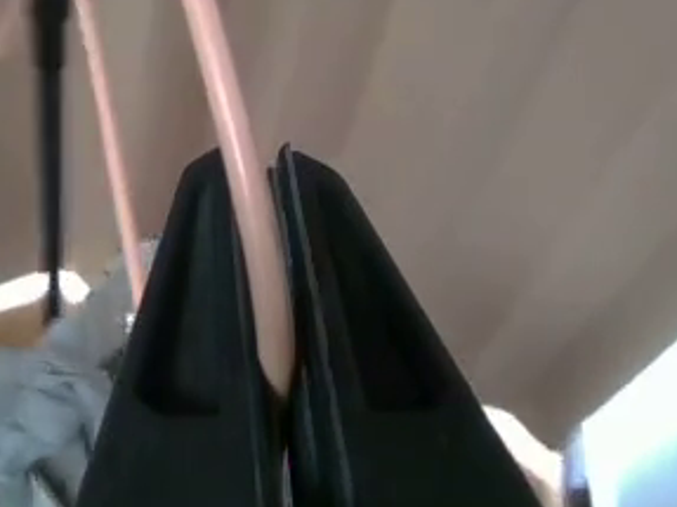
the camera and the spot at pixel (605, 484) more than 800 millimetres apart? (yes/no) Yes
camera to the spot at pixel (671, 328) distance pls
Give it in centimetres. 103.8 centimetres
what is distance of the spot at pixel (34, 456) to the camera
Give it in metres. 0.584 metres
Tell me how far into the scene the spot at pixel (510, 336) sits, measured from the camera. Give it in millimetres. 1095 millimetres
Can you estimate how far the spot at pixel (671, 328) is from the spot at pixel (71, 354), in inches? 29.4 inches
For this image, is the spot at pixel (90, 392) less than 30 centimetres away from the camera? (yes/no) No
